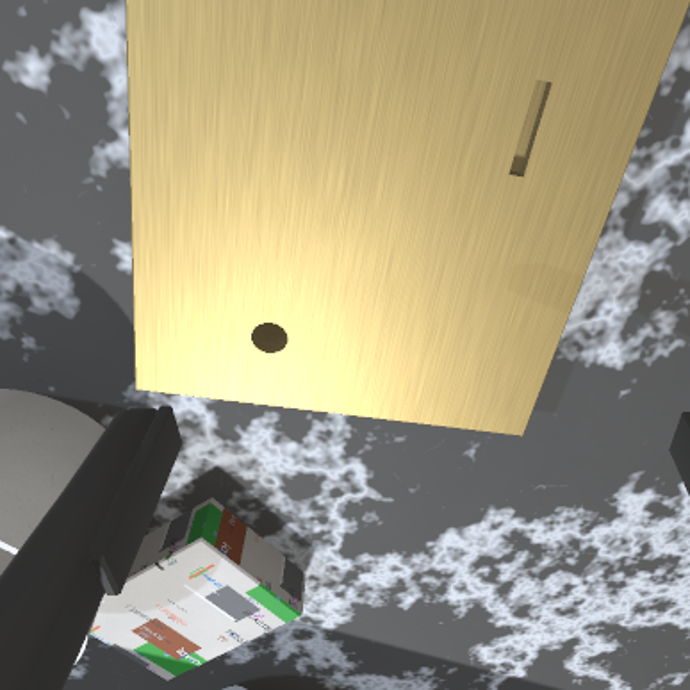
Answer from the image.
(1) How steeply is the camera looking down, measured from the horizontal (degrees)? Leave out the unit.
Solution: 57
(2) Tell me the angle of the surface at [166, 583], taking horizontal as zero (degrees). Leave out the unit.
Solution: 0
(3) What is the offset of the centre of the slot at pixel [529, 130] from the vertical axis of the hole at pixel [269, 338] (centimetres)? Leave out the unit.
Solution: 9
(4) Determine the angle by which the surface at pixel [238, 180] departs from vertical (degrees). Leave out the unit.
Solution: 90
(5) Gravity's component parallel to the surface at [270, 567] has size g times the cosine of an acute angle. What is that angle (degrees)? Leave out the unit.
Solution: 0
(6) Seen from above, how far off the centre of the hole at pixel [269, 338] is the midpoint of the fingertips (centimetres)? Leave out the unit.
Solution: 5
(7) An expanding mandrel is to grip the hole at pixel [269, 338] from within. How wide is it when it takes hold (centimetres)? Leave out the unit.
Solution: 1
